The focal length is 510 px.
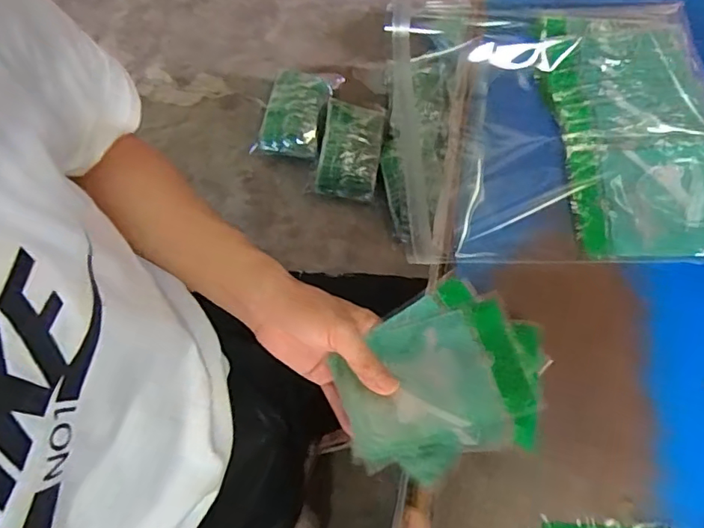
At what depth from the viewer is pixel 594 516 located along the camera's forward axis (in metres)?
0.377

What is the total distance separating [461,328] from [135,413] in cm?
25.9

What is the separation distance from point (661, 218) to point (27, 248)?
486mm

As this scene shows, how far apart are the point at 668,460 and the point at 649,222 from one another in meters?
0.204

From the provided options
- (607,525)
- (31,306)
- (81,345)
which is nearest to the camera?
(31,306)

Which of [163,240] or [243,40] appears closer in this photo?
[163,240]

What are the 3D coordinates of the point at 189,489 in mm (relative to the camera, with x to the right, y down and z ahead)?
(-135, 189, 437)

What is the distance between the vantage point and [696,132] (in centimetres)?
45.9

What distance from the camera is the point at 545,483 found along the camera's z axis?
0.385m

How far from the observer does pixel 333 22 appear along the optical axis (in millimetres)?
1577

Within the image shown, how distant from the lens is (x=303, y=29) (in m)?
1.593

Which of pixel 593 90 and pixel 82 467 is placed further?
pixel 593 90

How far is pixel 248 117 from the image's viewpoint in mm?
1443

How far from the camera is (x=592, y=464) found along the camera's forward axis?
0.393 metres

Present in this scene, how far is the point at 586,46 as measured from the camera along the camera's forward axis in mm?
499

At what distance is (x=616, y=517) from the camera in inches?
14.78

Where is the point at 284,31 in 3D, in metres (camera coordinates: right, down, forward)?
(-0.204, -0.709, 1.580)

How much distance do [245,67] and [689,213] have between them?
131.7 centimetres

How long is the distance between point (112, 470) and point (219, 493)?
0.133m

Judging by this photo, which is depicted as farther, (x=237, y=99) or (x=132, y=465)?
(x=237, y=99)

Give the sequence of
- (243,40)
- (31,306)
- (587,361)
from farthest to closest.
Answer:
(243,40) → (587,361) → (31,306)

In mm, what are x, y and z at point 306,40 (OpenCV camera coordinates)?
(-137, -682, 1577)

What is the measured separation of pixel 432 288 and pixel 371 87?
3.861 feet
